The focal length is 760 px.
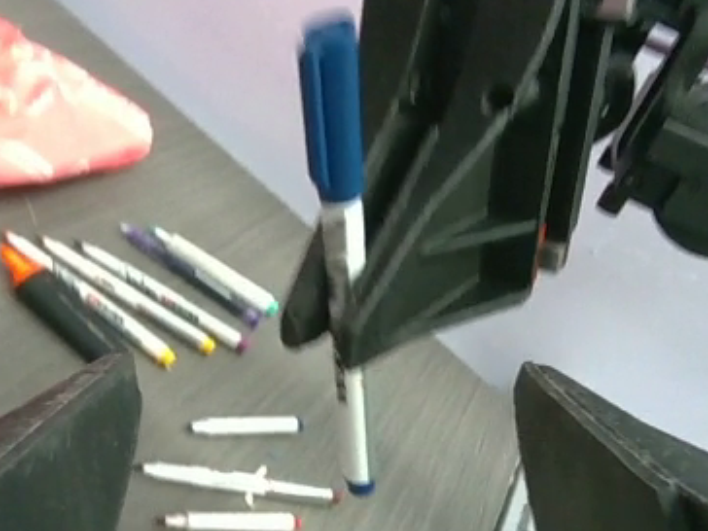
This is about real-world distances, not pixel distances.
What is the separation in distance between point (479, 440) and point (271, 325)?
0.195 metres

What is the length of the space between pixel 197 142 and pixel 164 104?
0.055 meters

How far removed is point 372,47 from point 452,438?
42.7 centimetres

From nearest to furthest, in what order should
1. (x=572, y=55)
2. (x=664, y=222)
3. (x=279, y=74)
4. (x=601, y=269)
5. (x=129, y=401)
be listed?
1. (x=129, y=401)
2. (x=572, y=55)
3. (x=664, y=222)
4. (x=601, y=269)
5. (x=279, y=74)

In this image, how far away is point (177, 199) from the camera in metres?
0.613

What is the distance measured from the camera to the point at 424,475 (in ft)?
1.788

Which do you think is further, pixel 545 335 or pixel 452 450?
pixel 545 335

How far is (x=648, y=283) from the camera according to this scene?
67.4 cm

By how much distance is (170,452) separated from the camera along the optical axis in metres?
0.431

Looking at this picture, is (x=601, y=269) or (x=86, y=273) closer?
(x=86, y=273)

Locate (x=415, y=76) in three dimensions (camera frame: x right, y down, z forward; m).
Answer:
(0.017, -0.054, 0.220)

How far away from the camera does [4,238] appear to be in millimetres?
474

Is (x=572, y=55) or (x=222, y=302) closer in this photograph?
(x=572, y=55)

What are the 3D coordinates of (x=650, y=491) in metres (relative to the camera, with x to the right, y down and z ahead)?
(0.034, 0.026, 0.087)

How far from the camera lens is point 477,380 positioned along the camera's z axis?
67.8 cm

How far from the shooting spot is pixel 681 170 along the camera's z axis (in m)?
0.282

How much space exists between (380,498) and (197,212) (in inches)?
10.57

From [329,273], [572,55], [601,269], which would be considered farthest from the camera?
[601,269]

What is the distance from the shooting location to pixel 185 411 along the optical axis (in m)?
0.459

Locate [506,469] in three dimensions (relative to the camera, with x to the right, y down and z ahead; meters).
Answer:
(0.122, 0.163, 0.606)

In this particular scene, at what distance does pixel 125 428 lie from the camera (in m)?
0.136

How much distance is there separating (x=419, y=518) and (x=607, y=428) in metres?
0.432
